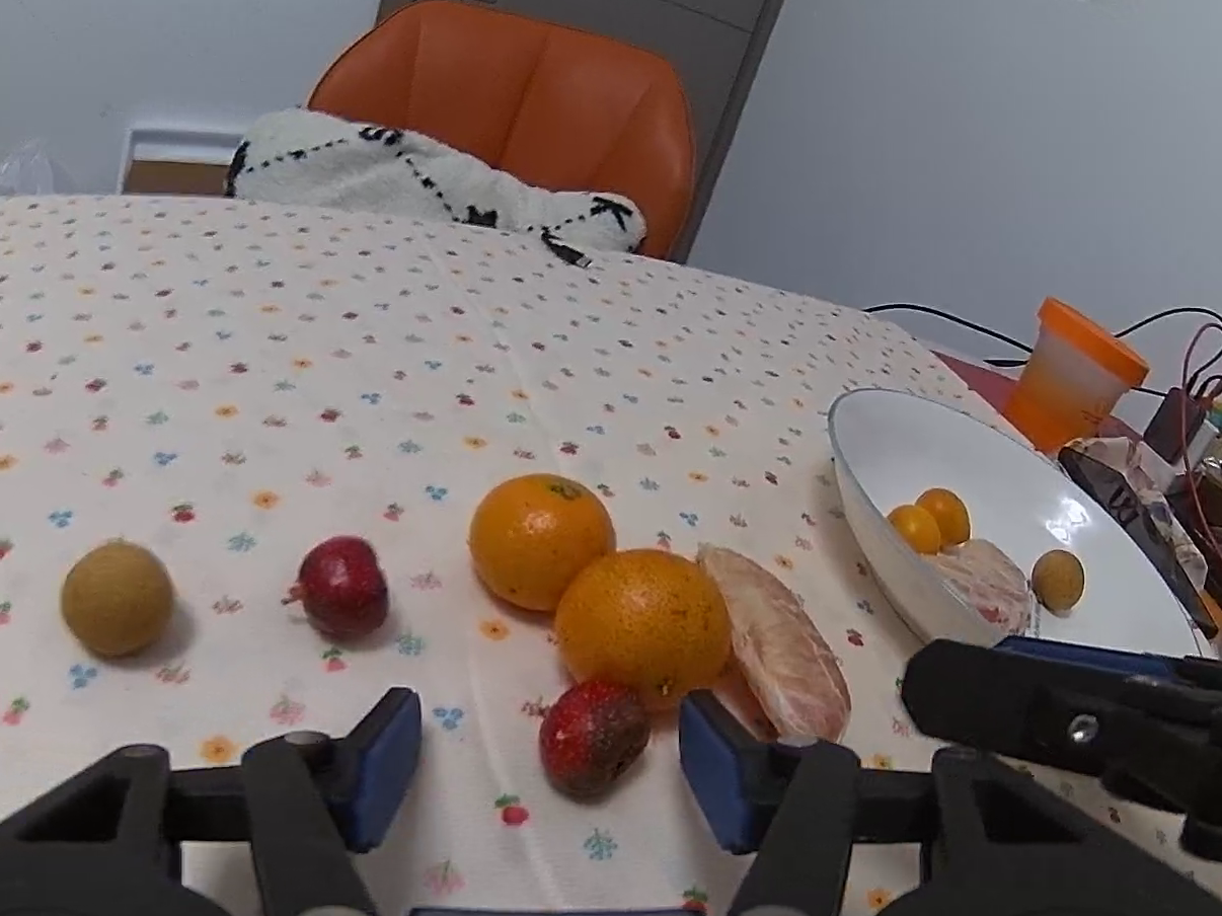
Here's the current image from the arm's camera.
1. nearer the camera? the peeled citrus segment at (794, 676) or the yellowish round fruit at (119, 589)
A) the yellowish round fruit
B) the peeled citrus segment
A) the yellowish round fruit
2. Is the small orange fruit at (541, 525) or is the small dark red fruit at (598, 731) the farther one from the camera?
A) the small dark red fruit
B) the small orange fruit
B) the small orange fruit
3. How wide does the small dark red fruit at (598, 731) measure?
A) 13 mm
B) 27 mm
B) 27 mm
